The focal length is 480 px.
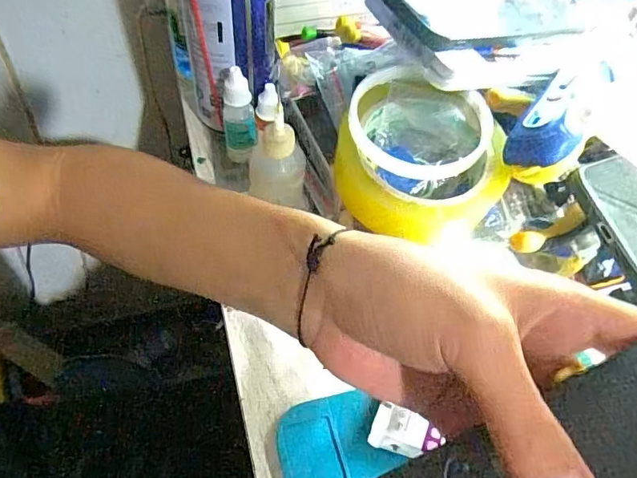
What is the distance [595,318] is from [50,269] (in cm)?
94.9

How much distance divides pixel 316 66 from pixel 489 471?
0.289 m

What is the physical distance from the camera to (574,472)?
160 millimetres

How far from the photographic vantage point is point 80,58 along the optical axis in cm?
56.4

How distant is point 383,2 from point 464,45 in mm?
61

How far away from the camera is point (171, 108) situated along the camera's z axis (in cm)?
66.2

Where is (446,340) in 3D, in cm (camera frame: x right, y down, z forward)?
(4.5, 3.6, 17.5)

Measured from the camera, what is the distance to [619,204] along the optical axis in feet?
0.967

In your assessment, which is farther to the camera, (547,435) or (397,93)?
(397,93)

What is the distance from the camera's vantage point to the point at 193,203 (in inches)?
11.27

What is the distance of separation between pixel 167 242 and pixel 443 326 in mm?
182

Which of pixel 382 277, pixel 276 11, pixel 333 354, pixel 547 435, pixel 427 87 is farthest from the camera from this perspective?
pixel 276 11

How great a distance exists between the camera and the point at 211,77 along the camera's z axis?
1.147 feet

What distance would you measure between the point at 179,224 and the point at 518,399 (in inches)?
8.06

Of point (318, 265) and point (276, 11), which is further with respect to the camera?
point (276, 11)

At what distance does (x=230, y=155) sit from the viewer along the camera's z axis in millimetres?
376

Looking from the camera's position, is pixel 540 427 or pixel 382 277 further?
pixel 382 277

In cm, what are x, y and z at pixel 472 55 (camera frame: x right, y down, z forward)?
(9.2, -11.1, 30.0)

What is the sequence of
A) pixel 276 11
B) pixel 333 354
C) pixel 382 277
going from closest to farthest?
pixel 382 277
pixel 333 354
pixel 276 11

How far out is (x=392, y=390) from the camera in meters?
0.217

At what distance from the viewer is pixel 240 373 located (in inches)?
11.21

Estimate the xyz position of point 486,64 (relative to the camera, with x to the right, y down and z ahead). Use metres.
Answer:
(0.103, -0.108, 0.307)

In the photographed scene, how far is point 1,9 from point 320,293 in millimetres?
518
